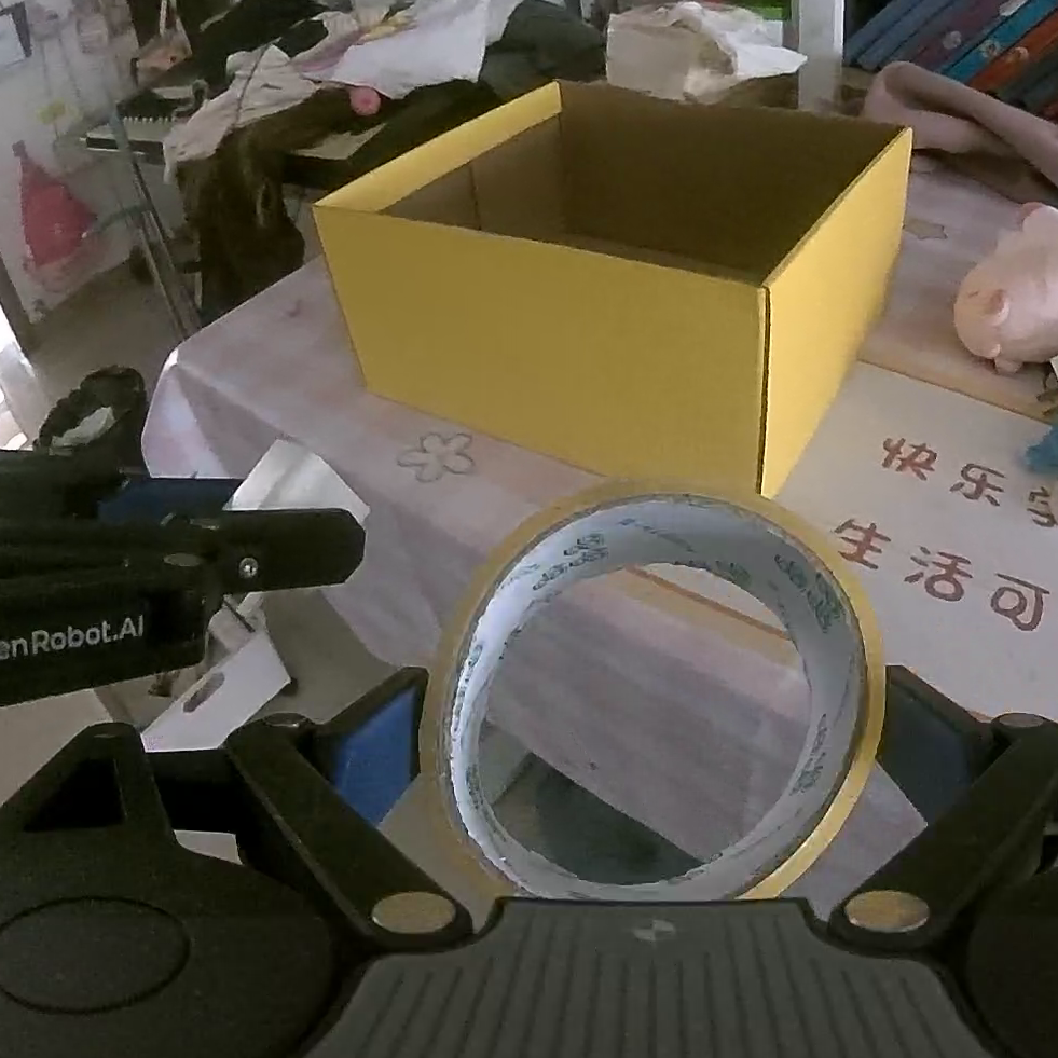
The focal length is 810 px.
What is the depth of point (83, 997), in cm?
3.8
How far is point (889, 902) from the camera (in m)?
0.056
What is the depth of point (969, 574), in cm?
33.0
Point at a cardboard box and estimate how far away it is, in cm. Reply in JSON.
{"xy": [613, 283], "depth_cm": 30.2}
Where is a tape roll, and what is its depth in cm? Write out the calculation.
Location: (757, 545)
Edge pixels: (431, 682), (883, 707)
Apparent size = √((883 − 431)² + (707 − 682)²) = 453 px
Physical size ≈ 7.3 cm
Distance from the camera = focal length × physical size ÷ apparent size = 810 × 7.3 ÷ 453 = 13.1 cm
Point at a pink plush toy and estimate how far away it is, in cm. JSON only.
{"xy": [1050, 287], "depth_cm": 39.2}
